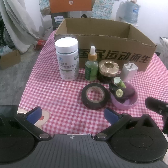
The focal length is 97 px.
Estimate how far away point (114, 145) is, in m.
0.05
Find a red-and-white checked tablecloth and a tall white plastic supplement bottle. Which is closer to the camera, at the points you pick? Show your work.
Red-and-white checked tablecloth: pixel (59, 93), depth ≈ 24.4 cm
Tall white plastic supplement bottle: pixel (67, 59), depth ≈ 21.0 cm
Comparison: 21.0 < 24.4
Closer: tall white plastic supplement bottle
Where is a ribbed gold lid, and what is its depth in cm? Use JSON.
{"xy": [108, 71], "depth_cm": 22.5}
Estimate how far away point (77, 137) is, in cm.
6.2
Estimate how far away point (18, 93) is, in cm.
81.5
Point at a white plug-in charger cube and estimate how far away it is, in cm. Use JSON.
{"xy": [129, 72], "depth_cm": 22.5}
